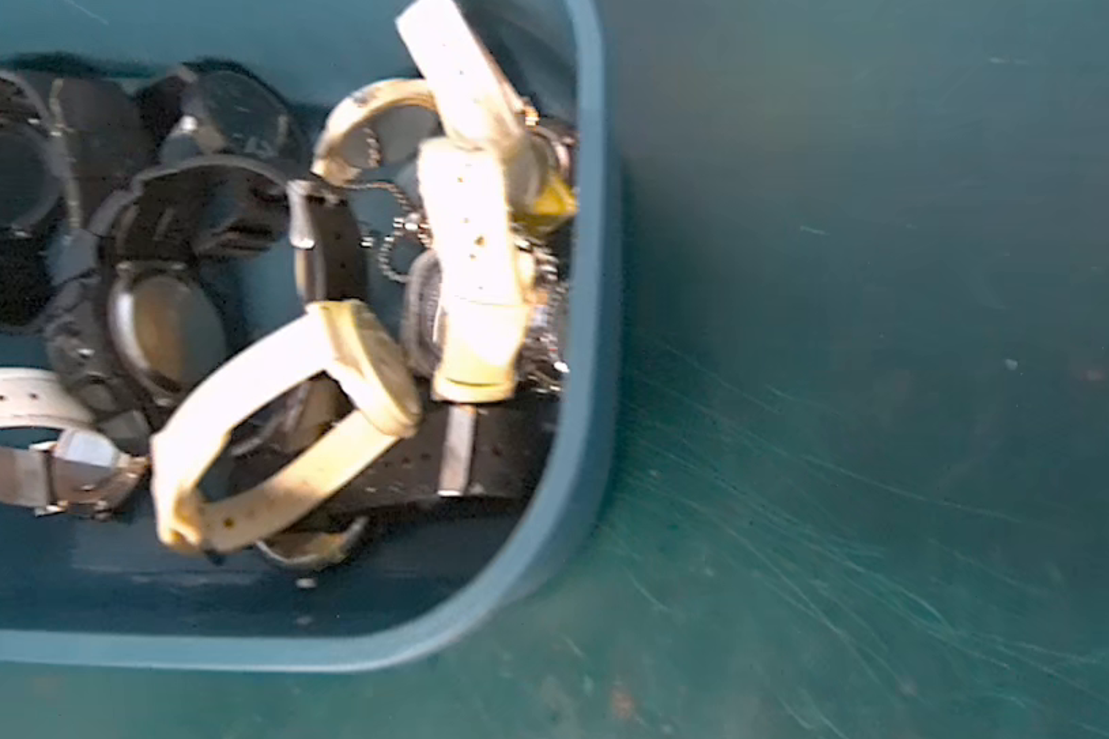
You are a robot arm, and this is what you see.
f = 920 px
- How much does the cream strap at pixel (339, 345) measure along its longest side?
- Looks like 0.067 m.
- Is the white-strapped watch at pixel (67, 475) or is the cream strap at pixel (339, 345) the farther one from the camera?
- The white-strapped watch is deeper.
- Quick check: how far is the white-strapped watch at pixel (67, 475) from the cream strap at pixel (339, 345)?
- Roughly 0.102 m in a straight line.
